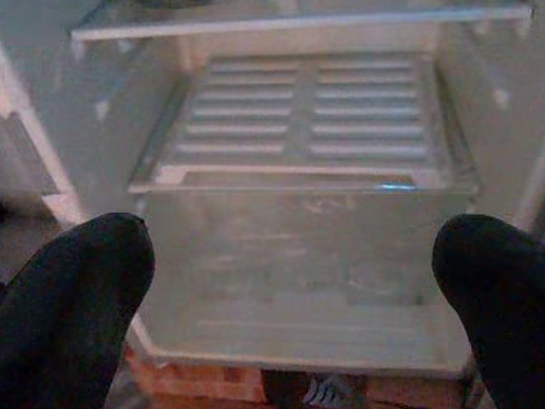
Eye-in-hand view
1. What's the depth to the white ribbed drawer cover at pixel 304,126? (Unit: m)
0.533 metres
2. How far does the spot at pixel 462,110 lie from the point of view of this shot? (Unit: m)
0.517 metres
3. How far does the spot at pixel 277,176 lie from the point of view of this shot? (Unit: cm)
49.7 centimetres
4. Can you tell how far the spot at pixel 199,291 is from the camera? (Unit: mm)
678 millimetres
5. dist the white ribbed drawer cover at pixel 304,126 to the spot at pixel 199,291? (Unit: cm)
29.6 centimetres
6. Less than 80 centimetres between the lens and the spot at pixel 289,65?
Yes
